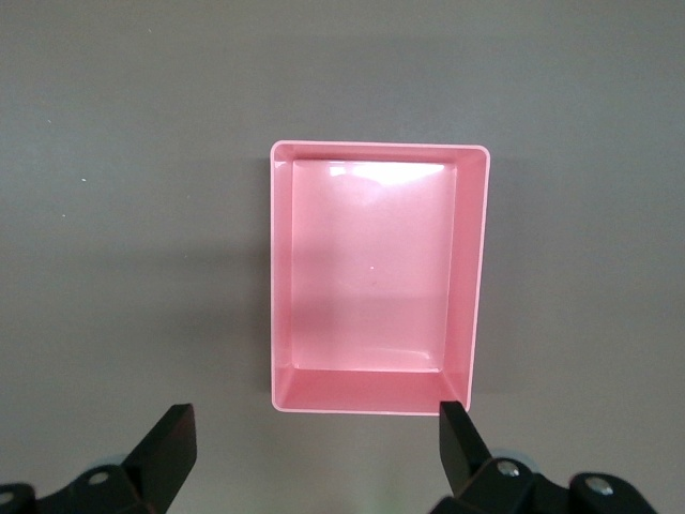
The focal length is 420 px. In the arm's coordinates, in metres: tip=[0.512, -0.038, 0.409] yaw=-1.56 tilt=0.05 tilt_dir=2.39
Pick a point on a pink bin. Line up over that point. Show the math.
Pink bin: pixel (379, 222)
Spot straight below the gripper: (344, 256)
Offset right in the picture ≈ 0.048 m
Offset up in the picture ≈ 0.047 m
Picture right, in the arm's axes = (cos(yaw), sin(yaw)) = (cos(-1.56), sin(-1.56)) = (0.011, -1.000)
Picture up, in the arm's axes = (-sin(yaw), cos(yaw)) = (1.000, 0.011)
Move = offset right × picture right + offset up × picture up = 0.048 × (0.011, -1.000) + 0.047 × (1.000, 0.011) = (0.048, -0.047) m
Target = tip + move = (0.512, -0.038) + (0.048, -0.047) = (0.560, -0.085) m
Length of the move = √(0.048² + (-0.047)²) = 0.067 m
Lined up to begin with (within 0.02 m)? 0.067 ≥ 0.02, so no
